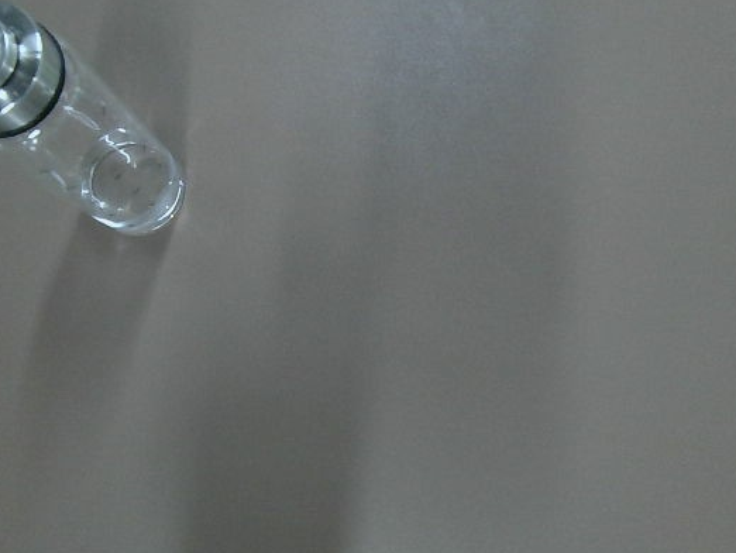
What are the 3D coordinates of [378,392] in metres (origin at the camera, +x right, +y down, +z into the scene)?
(0.006, 0.069, 0.387)

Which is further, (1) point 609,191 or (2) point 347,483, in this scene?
(1) point 609,191

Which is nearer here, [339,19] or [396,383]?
[396,383]

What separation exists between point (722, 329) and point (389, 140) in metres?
0.229

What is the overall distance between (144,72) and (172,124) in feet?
0.136

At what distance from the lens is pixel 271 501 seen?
37.8 cm

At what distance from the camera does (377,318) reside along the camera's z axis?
0.394 m

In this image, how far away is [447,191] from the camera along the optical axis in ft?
1.332

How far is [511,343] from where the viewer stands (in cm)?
39.1

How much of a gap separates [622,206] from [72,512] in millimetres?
376

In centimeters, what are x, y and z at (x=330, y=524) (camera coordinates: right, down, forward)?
(-2.2, 14.3, 37.6)

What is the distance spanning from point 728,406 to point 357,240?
238mm

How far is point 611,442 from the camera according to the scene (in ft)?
1.250

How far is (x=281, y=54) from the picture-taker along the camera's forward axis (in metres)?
0.422

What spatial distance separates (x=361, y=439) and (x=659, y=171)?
24.5cm

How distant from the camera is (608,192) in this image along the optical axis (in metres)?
0.404

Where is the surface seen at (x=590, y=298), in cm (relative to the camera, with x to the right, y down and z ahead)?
(13.3, 1.3, 39.4)

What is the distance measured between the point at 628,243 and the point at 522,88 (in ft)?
0.384

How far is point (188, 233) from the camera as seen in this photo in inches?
15.93

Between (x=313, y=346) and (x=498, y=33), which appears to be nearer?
(x=313, y=346)

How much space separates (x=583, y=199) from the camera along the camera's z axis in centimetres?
40.4
